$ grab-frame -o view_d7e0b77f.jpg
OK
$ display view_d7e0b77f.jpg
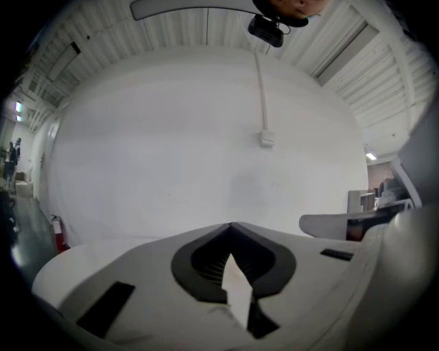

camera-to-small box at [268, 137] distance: 534 mm.
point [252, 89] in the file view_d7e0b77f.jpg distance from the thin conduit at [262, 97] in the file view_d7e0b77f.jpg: 96 mm.
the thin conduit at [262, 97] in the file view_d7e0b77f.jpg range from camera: 590 mm.
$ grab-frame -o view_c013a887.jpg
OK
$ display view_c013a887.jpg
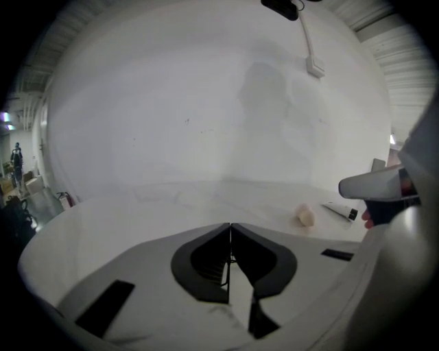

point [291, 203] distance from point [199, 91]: 474 mm.
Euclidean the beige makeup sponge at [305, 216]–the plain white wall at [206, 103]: 433 mm.
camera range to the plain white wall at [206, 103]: 316 mm.
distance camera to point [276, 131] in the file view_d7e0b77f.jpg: 588 mm.
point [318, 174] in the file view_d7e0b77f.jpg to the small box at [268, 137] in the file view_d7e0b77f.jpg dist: 511 mm.
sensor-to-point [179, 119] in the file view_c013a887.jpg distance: 322 mm.
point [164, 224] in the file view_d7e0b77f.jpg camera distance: 465 mm.
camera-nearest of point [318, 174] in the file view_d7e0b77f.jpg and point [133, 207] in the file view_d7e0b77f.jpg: Point [133, 207] in the file view_d7e0b77f.jpg.
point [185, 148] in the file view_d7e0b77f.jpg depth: 512 mm.
